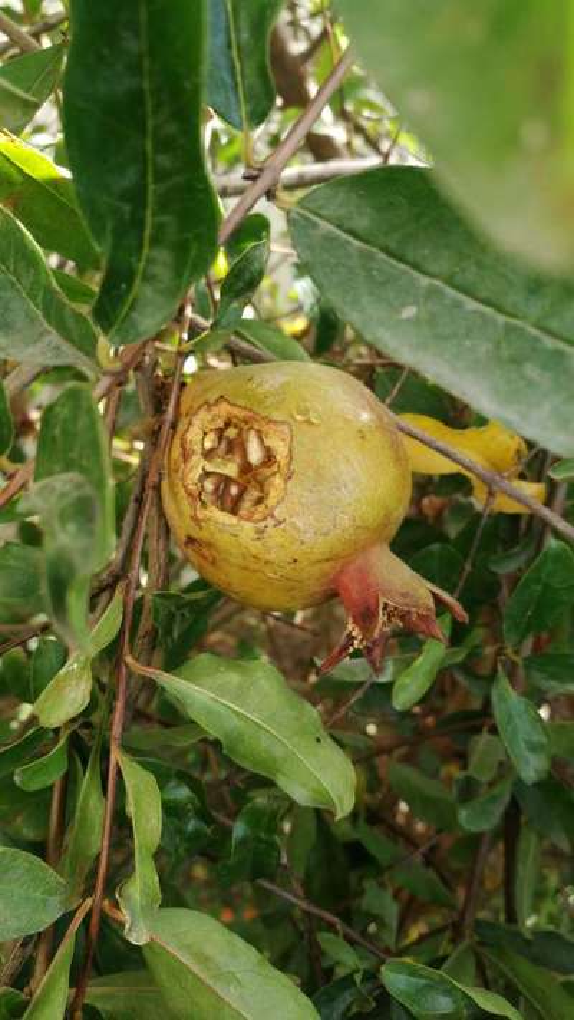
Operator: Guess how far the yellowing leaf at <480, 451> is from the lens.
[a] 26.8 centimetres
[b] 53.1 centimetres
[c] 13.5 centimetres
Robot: [b]
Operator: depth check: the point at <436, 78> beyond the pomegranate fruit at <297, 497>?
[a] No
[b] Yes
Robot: [a]
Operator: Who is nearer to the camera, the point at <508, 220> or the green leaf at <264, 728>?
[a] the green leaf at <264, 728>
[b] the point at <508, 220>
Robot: [b]
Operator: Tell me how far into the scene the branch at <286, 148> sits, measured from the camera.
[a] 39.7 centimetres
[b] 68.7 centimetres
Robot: [a]
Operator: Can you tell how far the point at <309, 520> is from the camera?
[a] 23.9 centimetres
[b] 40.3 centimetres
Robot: [b]
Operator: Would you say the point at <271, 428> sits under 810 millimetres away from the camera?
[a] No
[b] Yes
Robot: [b]
